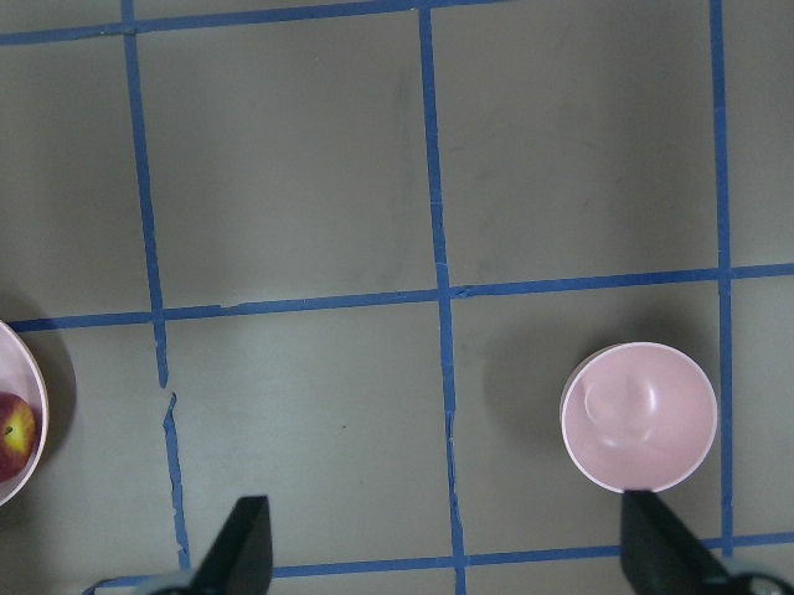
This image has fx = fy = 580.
Relative to the gripper's fingertips, what are the x, y and z of the apple? Camera axes x right, y down, z forward; units cm.
(-32.3, 4.3, 30.8)

